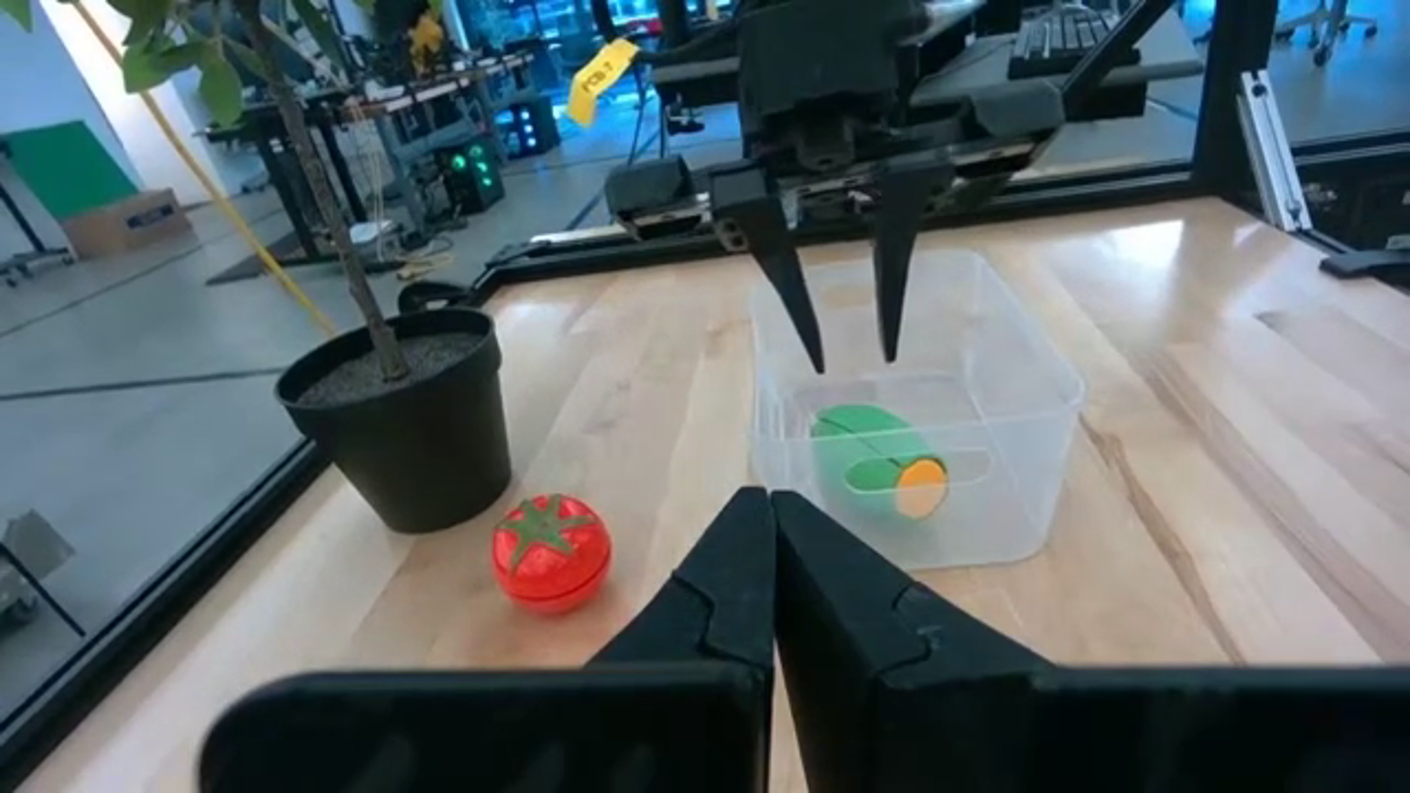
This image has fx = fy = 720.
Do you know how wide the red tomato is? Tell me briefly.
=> 5.4 cm or so.
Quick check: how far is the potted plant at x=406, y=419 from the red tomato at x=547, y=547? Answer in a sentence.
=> I'd say 10.8 cm.
